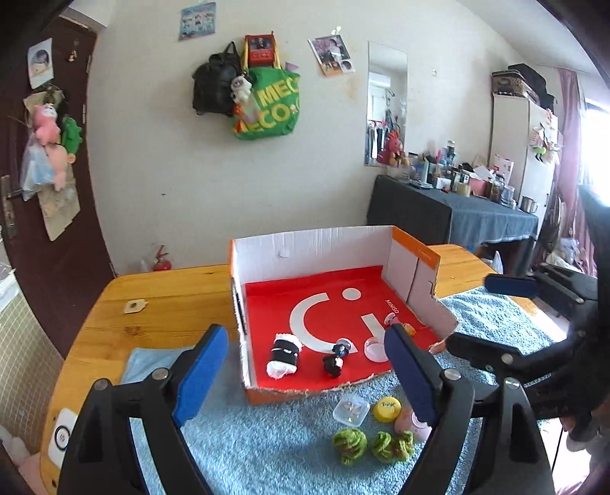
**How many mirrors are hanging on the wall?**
There is one mirror on the wall.

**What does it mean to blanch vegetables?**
Boil them briefly, then cool them in ice water.

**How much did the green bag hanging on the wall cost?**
Can't tell from the photo.

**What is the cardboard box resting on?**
It rests on a blue towel spread over a wooden table.

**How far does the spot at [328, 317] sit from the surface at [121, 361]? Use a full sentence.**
The distance from the surface at [121, 361] to the spot at [328, 317] is 33.4 cm.

